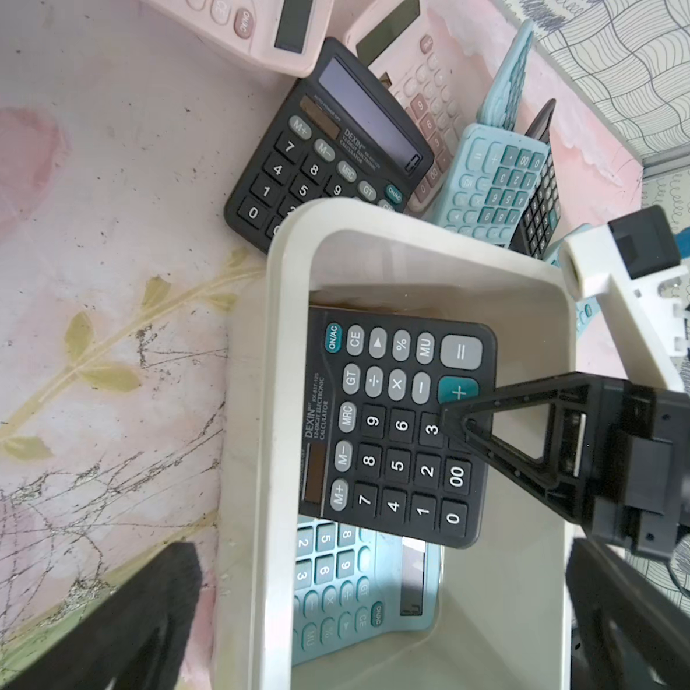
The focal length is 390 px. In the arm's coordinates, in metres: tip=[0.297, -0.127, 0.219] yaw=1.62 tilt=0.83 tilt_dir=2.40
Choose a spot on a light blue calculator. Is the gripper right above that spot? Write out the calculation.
Light blue calculator: pixel (365, 576)
Where the gripper would land: (285, 503)
Gap right in the picture ~ 0.122 m
Gap up in the picture ~ -0.104 m
Picture right, in the arm's axes = (cos(yaw), sin(yaw)) = (cos(1.62), sin(1.62)) = (-0.049, 0.999)
Picture up, in the arm's axes = (-sin(yaw), cos(yaw)) = (-0.999, -0.049)
Move = gap right * picture right + gap up * picture up = 0.122 * (-0.049, 0.999) + (-0.104) * (-0.999, -0.049) = (0.098, 0.127) m
New position = tip + move = (0.297, -0.127) + (0.098, 0.127) = (0.395, 0.000) m
Length of the move = sqrt(0.098**2 + 0.127**2) = 0.160 m
Lined up (within 0.02 m)? 0.160 >= 0.02, so no
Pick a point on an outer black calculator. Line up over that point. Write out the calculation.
Outer black calculator: pixel (388, 479)
Where the gripper would land: (285, 503)
Gap right in the picture ~ 0.083 m
Gap up in the picture ~ -0.014 m (measured parallel to the ground, though from here the point appears above the landing spot)
Picture right, in the arm's axes = (cos(yaw), sin(yaw)) = (cos(1.62), sin(1.62)) = (-0.049, 0.999)
Picture up, in the arm's axes = (-sin(yaw), cos(yaw)) = (-0.999, -0.049)
Move = gap right * picture right + gap up * picture up = 0.083 * (-0.049, 0.999) + (-0.014) * (-0.999, -0.049) = (0.010, 0.084) m
New position = tip + move = (0.297, -0.127) + (0.010, 0.084) = (0.307, -0.043) m
Length of the move = sqrt(0.010**2 + 0.084**2) = 0.085 m
Lined up already (within 0.02 m)? 0.085 >= 0.02, so no
